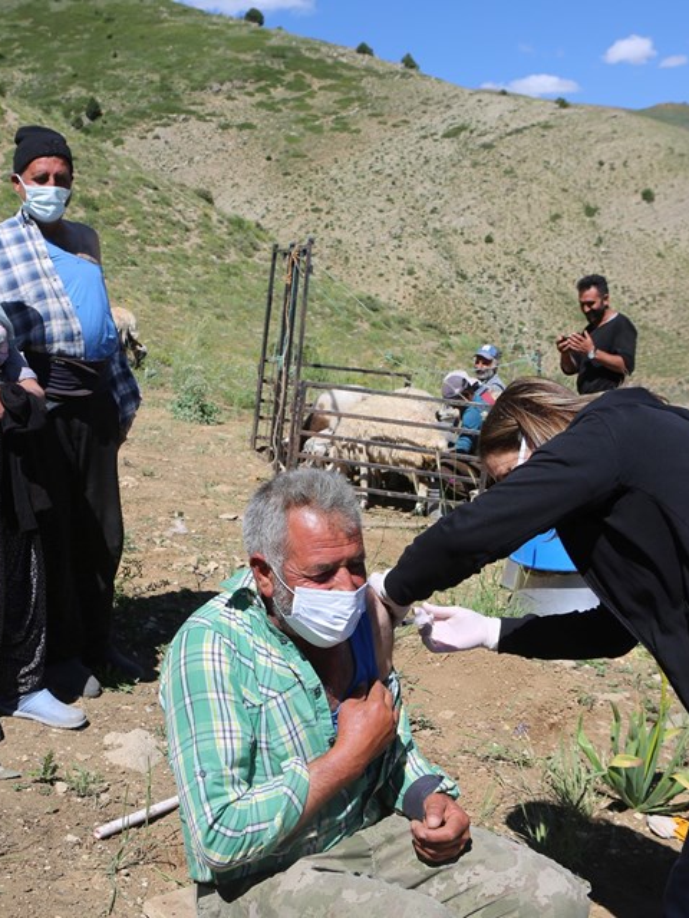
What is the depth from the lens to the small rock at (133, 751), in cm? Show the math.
Edge pixels: (102, 754), (163, 754)
Real span parallel to the image plane ~ 20.4 cm
Apparent span = 163 - 102 = 61 px
Focal length ~ 980 px
Depth = focal length * real span / apparent span = 980 * 20.4 / 61 = 327.7 cm
